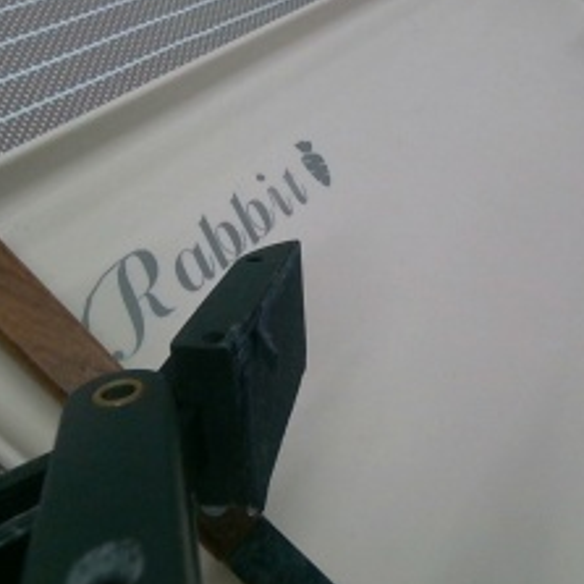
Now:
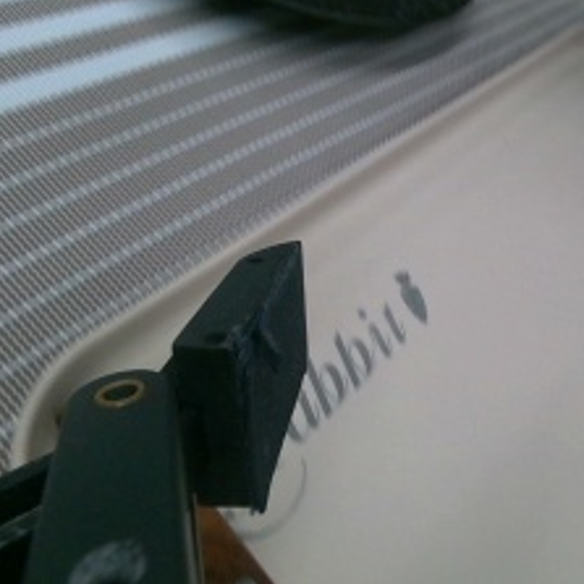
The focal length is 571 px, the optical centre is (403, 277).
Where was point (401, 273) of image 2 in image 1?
[303, 142]
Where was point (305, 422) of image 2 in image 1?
[199, 275]
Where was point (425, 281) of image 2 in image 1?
[331, 153]
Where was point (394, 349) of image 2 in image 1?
[295, 209]
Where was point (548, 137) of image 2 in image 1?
[461, 22]
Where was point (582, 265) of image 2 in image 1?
[496, 139]
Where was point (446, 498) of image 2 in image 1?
[352, 345]
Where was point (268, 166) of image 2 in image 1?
[156, 41]
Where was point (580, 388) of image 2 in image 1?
[494, 249]
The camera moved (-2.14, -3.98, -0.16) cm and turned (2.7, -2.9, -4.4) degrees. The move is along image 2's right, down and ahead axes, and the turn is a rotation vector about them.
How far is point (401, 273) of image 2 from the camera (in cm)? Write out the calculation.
Match in image 1: (303, 142)
Lens distortion: small
With the camera's turn undone = (303, 142) rotated by (-2.7, 2.9, 4.4) degrees = (343, 165)
Disparity in y = 165 - 273 = -108 px
Pixels from centre = 165 - 277 = -112 px
Depth = (focal length · move down - pixels from centre · move ahead) / disparity = (571 · (-3.98) - (-112) · (-0.16)) / (-108) = (-2272.58 - 17.92) / (-108) = -2290.5 / (-108) = 21.2 cm
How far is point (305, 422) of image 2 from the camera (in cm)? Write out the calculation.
Match in image 1: (199, 275)
Lens distortion: small
With the camera's turn undone = (199, 275) rotated by (-2.7, 2.9, 4.4) degrees = (231, 287)
Disparity in y = 287 - 422 = -135 px
Pixels from centre = 287 - 277 = 10 px
Depth = (focal length · move down - pixels from centre · move ahead) / disparity = (571 · (-3.98) - 10 · (-0.16)) / (-135) = (-2272.58 - (-1.6)) / (-135) = -2270.98 / (-135) = 16.8 cm
